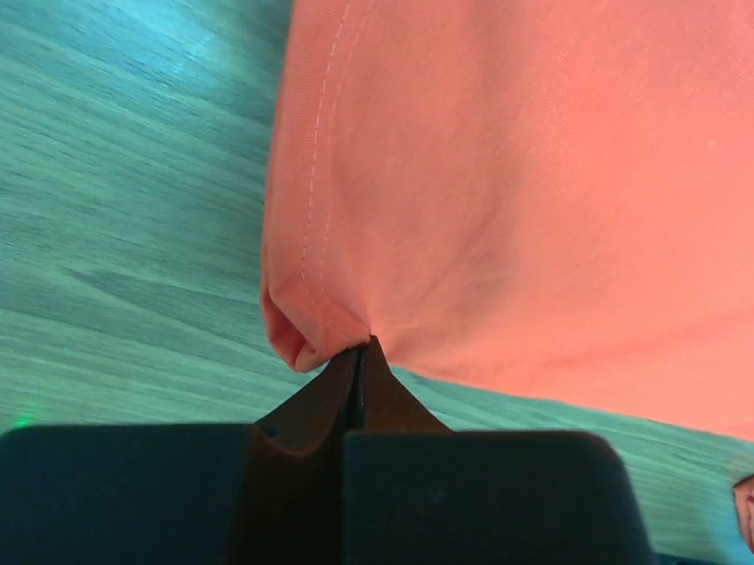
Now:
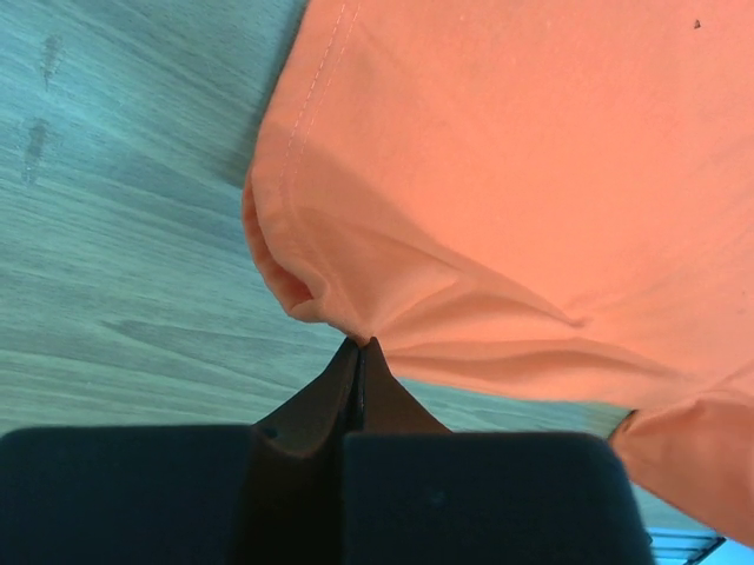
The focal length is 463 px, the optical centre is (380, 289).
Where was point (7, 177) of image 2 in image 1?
out of view
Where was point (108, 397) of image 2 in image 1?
[95, 367]
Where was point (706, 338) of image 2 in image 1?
out of view
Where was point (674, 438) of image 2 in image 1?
out of view
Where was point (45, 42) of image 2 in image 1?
out of view
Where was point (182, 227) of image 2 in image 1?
[164, 132]
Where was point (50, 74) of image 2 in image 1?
out of view
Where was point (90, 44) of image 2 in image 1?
out of view
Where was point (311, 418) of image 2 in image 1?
on the gripper
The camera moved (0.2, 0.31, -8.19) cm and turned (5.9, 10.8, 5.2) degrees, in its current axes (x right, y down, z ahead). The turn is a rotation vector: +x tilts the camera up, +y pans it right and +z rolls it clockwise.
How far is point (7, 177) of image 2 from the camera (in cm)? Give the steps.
Same point in image 1: out of view, so can't triangulate
Depth: about 16.1 cm
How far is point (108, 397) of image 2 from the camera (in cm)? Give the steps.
Same point in image 1: (95, 367)
Lens distortion: small
Without the rotation = (95, 367) rotated by (-5.9, -10.8, -5.2) degrees = (-41, 468)
Parallax in x = -41 - 108 = -149 px
Pixels from centre = -41 - 380 = -421 px
Depth = (focal length * move right - pixels from centre * move ahead) / parallax = (463 * 0.2 - (-421) * (-8.19)) / (-149) = (92.6 - 3447.99) / (-149) = -3355.39 / (-149) = 22.5 cm
